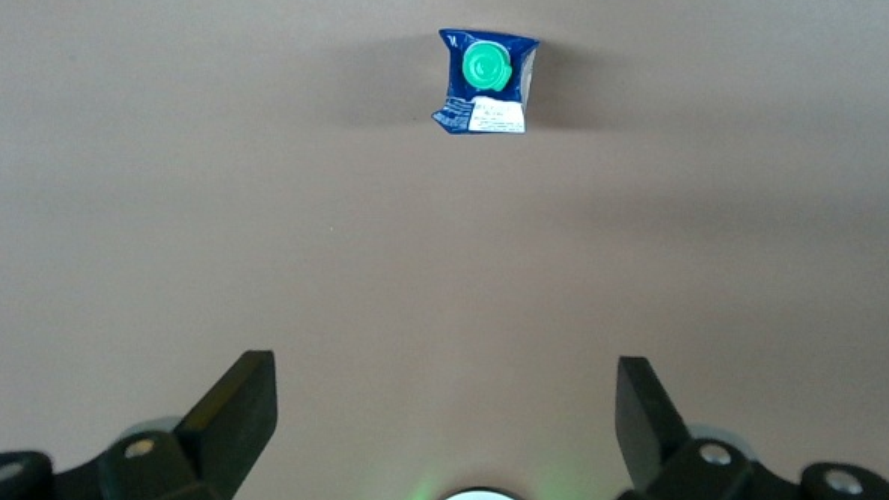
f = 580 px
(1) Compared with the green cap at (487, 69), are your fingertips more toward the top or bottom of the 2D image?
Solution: Bottom
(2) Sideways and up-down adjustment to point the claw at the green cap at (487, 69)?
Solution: Right by 0.012 m / up by 0.109 m
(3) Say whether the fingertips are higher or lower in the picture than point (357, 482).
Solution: Higher
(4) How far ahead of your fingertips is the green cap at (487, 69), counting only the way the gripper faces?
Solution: Around 0.237 m
